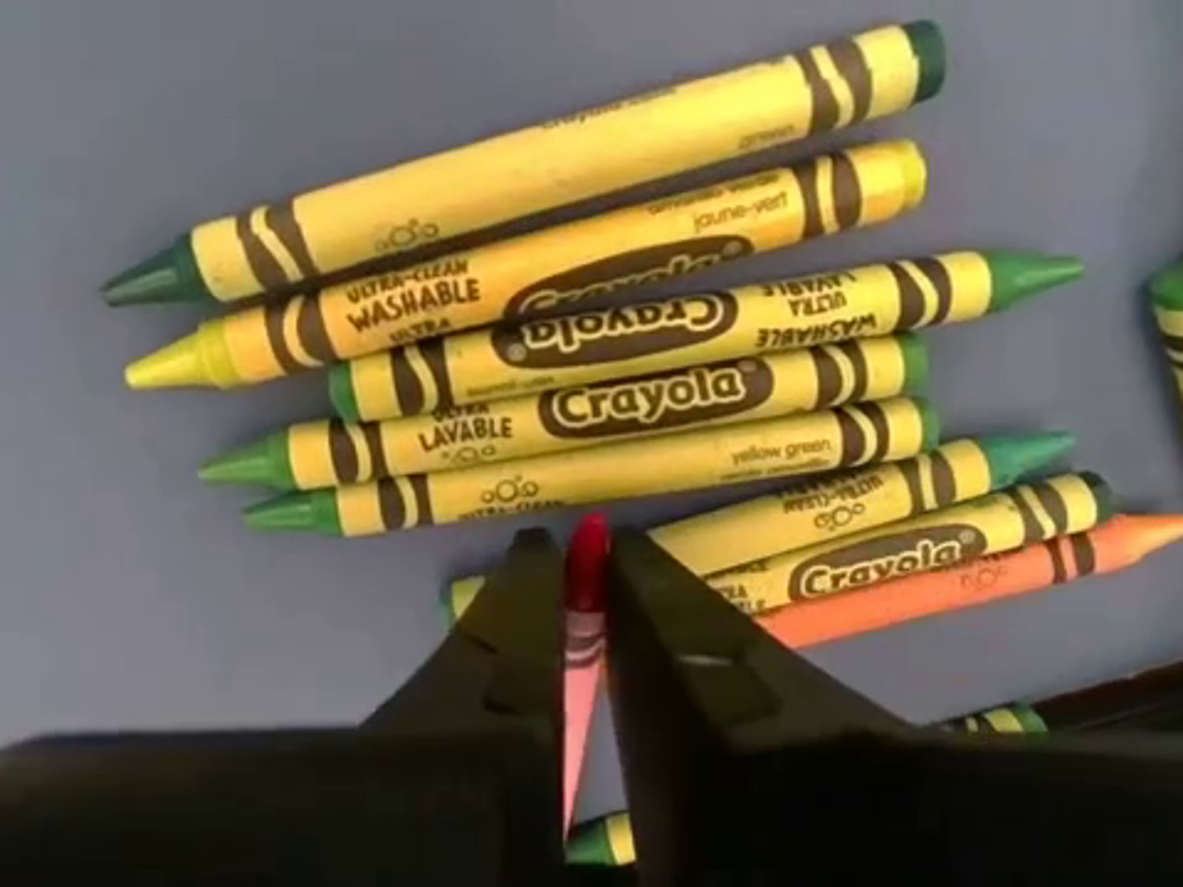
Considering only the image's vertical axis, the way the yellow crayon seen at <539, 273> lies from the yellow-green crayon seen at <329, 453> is up.
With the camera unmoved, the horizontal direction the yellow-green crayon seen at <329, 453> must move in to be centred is right.
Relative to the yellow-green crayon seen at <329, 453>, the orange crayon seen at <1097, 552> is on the right in the image.
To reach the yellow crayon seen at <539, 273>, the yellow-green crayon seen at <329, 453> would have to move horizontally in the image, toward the right.
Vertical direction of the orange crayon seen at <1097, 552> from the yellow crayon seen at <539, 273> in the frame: down
